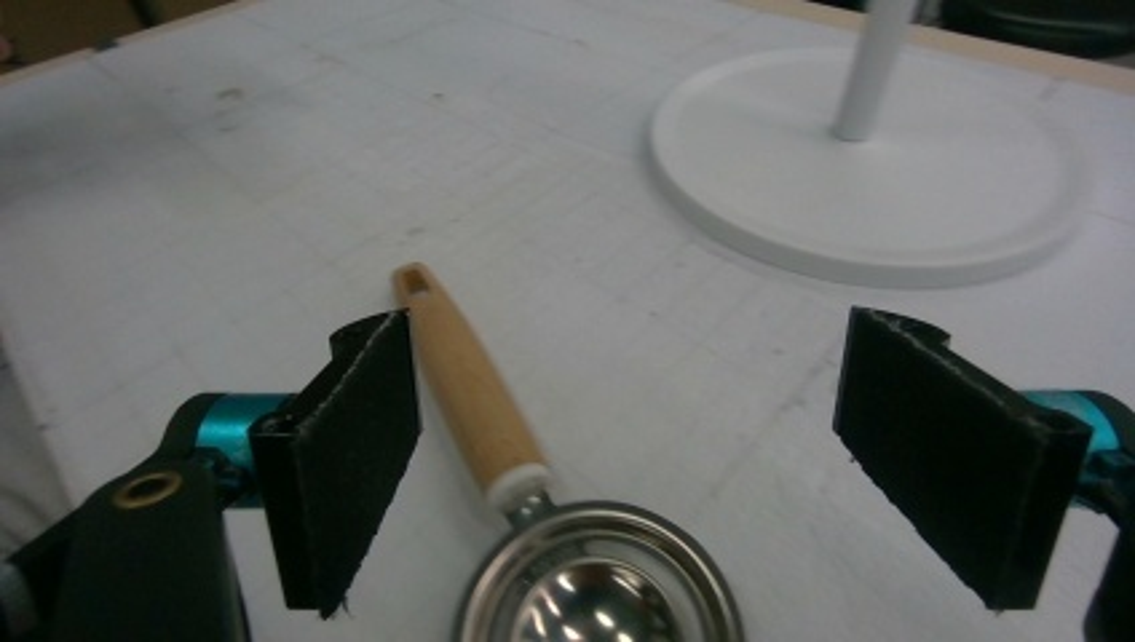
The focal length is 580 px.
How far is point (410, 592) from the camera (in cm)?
16.5
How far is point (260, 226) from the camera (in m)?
0.295
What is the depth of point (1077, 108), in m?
0.318
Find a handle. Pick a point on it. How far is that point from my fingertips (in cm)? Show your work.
Where the fingertips would meet: at (612, 354), depth: about 11.2 cm
Handle: at (491, 432), depth: about 17.9 cm
Forward = object depth - fingertip depth = 17.9 - 11.2 = 6.7 cm
Right of the fingertips: about -3.2 cm
Down from the fingertips: about 2.8 cm
Distance = sqrt(forward^2 + right^2 + down^2) = sqrt(6.7^2 + (-3.2)^2 + 2.8^2) = 7.9 cm
